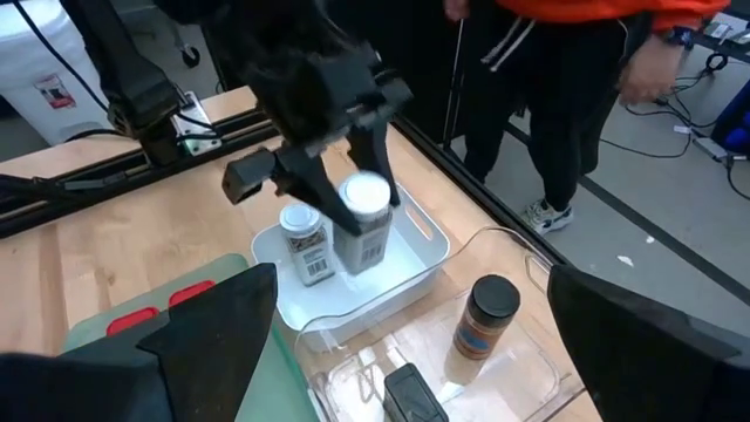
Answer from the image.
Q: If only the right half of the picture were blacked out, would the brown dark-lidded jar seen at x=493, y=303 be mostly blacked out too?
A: Yes.
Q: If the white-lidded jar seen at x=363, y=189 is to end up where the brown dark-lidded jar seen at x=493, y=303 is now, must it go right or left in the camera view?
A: Right.
